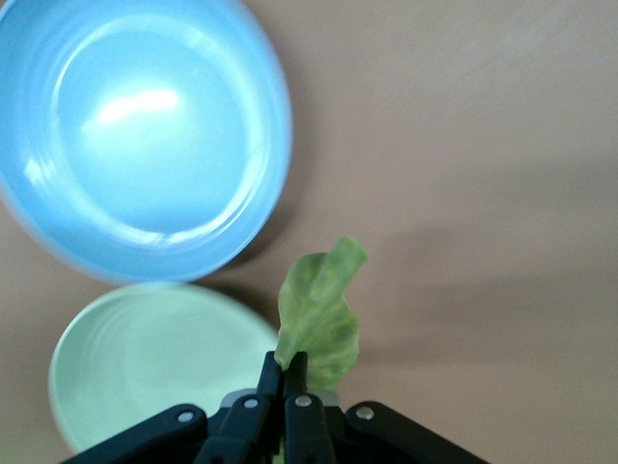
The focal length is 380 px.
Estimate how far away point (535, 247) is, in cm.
25.0
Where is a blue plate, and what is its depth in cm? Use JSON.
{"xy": [146, 135], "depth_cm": 25.1}
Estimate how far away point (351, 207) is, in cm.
25.5
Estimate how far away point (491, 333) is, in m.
0.268
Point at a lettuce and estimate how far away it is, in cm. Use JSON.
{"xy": [319, 324], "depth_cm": 15.9}
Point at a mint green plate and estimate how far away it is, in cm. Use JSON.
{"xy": [155, 362], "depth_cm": 30.0}
